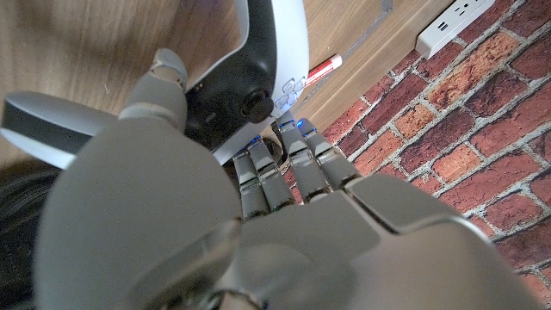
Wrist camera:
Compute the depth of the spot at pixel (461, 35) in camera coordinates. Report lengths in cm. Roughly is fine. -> 46 cm
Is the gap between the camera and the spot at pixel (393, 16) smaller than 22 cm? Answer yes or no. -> No
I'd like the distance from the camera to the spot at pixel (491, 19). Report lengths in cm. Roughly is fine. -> 43 cm
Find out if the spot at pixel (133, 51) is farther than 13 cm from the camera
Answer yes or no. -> Yes
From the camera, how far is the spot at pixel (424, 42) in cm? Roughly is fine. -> 45 cm
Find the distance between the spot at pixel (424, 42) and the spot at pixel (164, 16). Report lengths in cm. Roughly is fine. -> 55 cm
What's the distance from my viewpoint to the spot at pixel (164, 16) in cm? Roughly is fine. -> 16 cm
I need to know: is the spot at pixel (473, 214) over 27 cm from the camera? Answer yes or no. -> Yes
